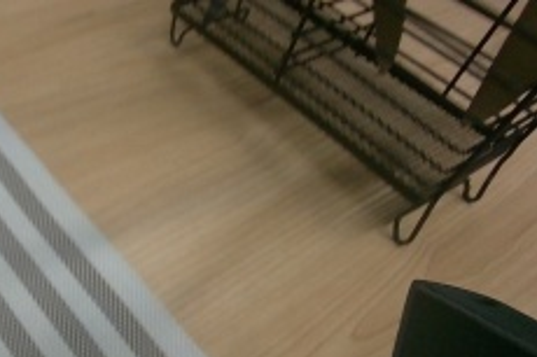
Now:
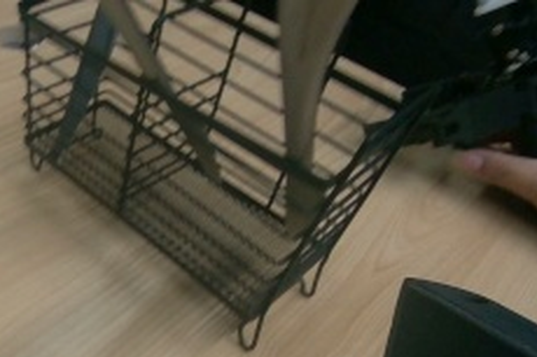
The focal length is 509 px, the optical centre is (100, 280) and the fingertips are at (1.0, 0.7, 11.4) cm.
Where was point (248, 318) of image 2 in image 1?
[417, 205]
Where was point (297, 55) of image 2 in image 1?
out of view
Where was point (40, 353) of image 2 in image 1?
[179, 217]
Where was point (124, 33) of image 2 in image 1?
out of view
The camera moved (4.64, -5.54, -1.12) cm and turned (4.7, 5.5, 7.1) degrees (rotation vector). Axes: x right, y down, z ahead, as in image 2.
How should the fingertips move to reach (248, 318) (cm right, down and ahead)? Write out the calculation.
In image 1: (417, 205)
Lens distortion: small
Without the rotation = (417, 205) rotated by (-4.7, -5.5, -7.1) degrees = (342, 217)
Disparity in y = 217 - 318 = -101 px
Pixels from centre = 217 - 280 = -63 px
Depth = (focal length · move down - pixels from centre · move ahead) / disparity = (509 · (-5.54) - (-63) · (-1.12)) / (-101) = (-2819.86 - 70.56) / (-101) = -2890.42 / (-101) = 28.6 cm
Right of the camera = (x - centre x) · depth / focal length = (248 - 100) · 28.6 / 509 = 8.3 cm
Down from the camera = (y - centre y) · depth / focal length = (318 - 280) · 28.6 / 509 = 2.1 cm
From the fingertips = (right, down, depth) - fingertips = (8.3, 2.1, 28.6) - (1.0, 0.7, 11.4) = (7.3, 1.4, 17.2) cm
Between the fingers? no
